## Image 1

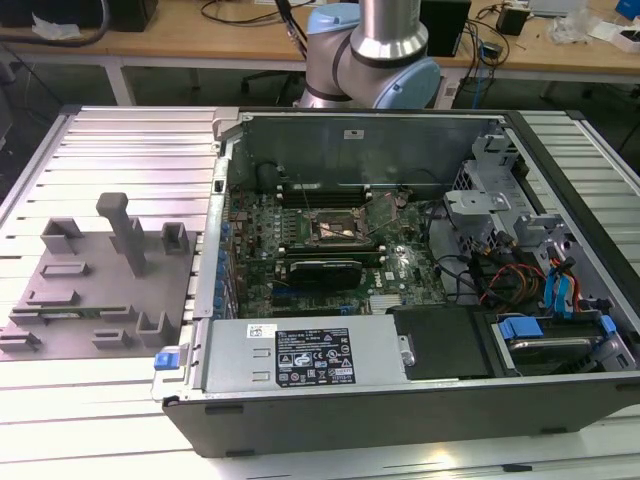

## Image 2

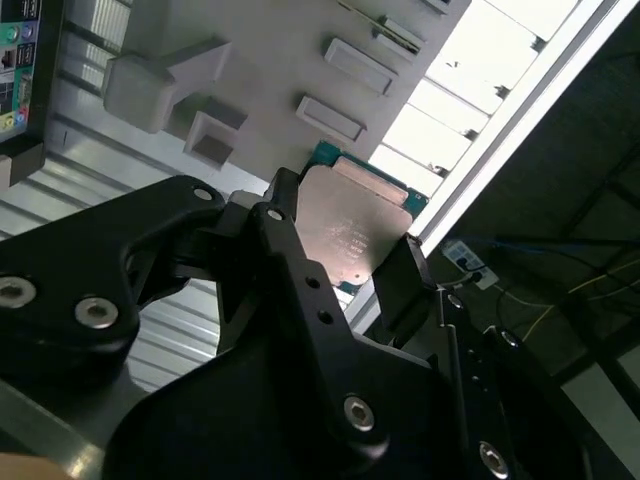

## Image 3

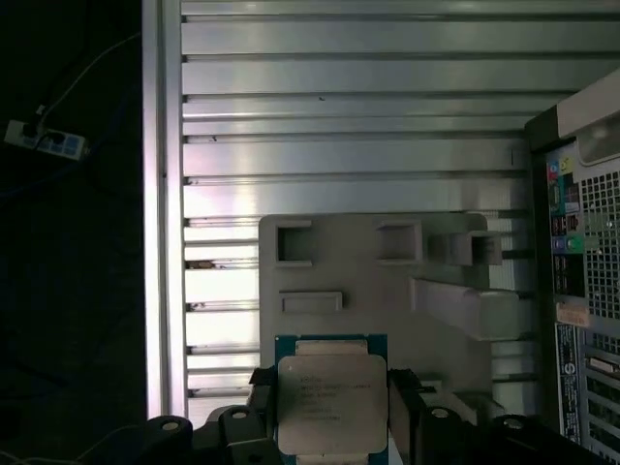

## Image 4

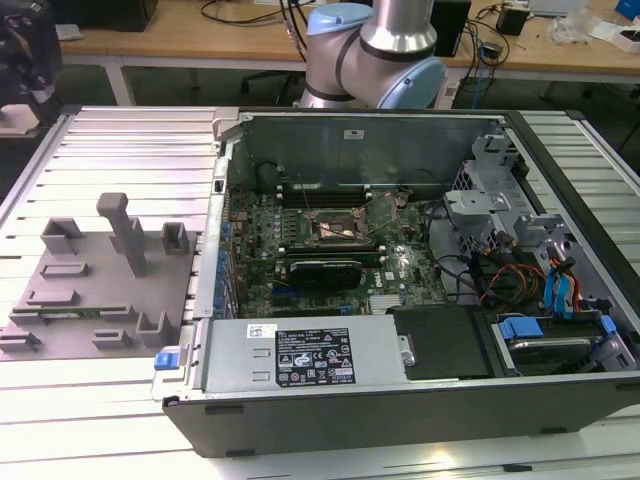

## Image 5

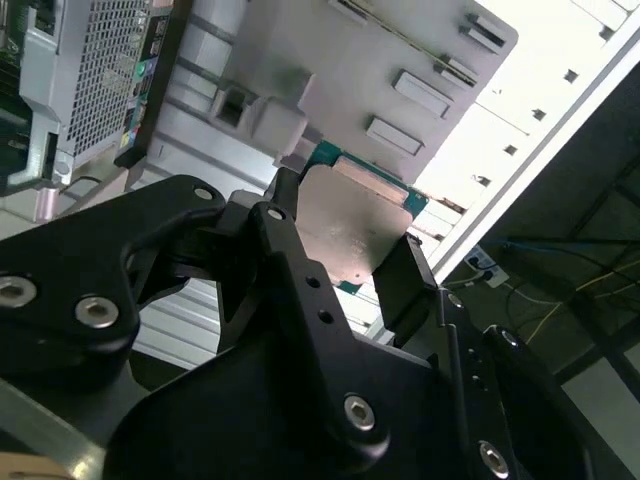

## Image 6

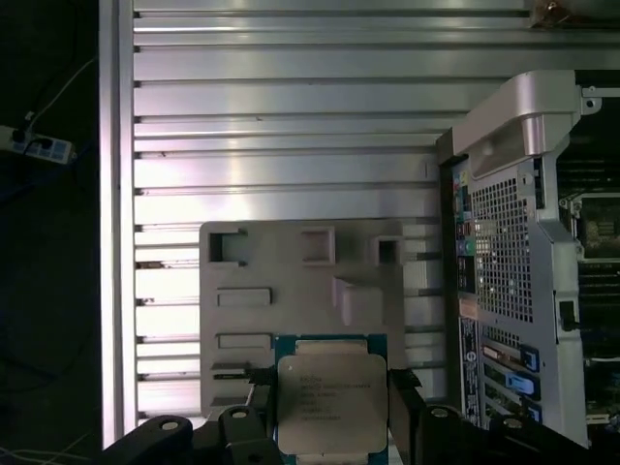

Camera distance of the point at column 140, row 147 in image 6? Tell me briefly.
About 16.3 inches.
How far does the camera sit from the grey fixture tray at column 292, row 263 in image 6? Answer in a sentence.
I'd say 16.1 inches.
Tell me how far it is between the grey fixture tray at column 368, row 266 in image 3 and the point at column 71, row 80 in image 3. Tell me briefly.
49.1 inches
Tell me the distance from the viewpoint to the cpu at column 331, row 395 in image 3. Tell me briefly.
5.6 inches, roughly.
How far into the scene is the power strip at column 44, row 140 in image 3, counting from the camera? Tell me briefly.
Close to 44.8 inches.
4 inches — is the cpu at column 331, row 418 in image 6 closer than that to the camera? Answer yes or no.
no
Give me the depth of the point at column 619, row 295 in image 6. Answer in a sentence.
It's about 16.1 inches away.
